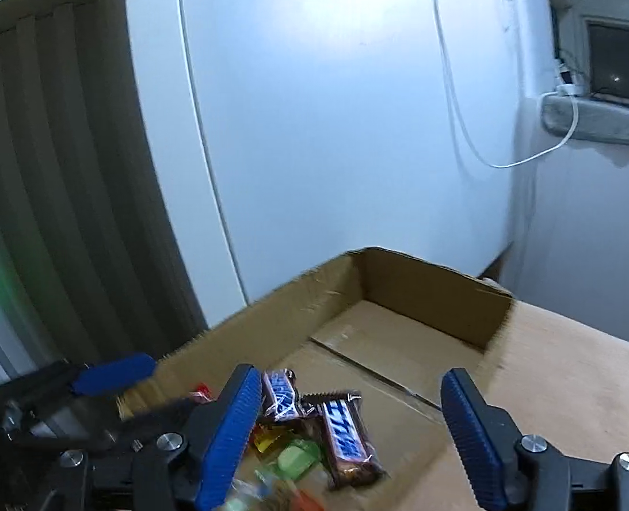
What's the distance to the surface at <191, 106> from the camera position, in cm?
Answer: approx. 20.7 cm
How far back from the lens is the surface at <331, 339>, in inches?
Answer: approx. 12.3 in
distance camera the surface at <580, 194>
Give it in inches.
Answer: approx. 21.2 in
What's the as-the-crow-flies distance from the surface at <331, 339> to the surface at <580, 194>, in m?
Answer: approx. 0.582 m
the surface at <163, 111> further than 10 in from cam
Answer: no
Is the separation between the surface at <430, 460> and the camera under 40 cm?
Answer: yes
